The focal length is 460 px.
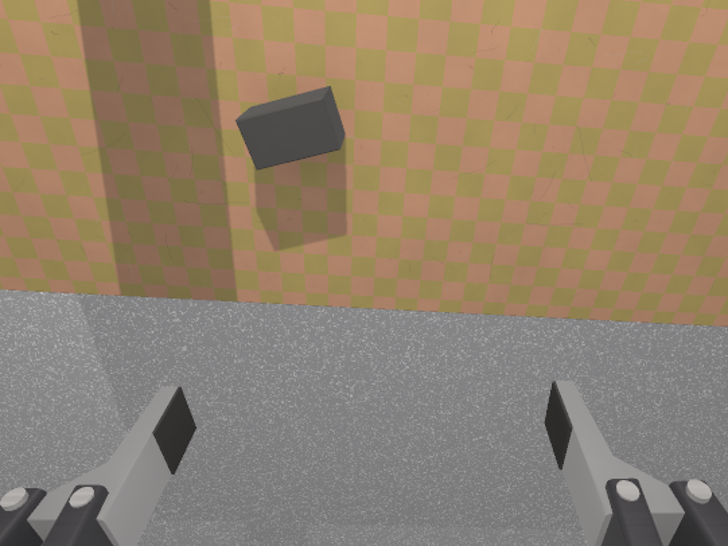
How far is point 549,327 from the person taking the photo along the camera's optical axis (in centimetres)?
145.9

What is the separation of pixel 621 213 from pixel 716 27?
0.158 metres

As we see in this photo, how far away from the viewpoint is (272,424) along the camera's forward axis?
1.775m

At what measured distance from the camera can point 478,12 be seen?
330mm

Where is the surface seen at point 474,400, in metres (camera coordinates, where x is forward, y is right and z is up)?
(1.656, 0.407, -0.465)

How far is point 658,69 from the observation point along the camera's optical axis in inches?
13.41

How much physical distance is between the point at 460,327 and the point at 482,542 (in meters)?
1.338

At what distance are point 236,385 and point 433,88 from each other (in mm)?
1504

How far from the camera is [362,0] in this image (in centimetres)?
33.3

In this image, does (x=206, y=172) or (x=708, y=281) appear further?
(x=708, y=281)

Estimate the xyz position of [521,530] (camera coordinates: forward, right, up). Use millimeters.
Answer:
(2107, 740, -1206)

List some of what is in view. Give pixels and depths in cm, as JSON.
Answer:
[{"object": "block", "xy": [292, 128], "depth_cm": 34.2}]

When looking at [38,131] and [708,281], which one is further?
[708,281]

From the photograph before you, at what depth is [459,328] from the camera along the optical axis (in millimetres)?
1481

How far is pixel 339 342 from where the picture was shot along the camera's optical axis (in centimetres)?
153.8

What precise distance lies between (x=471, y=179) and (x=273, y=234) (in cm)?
19.1

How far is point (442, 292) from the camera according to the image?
46.7 centimetres
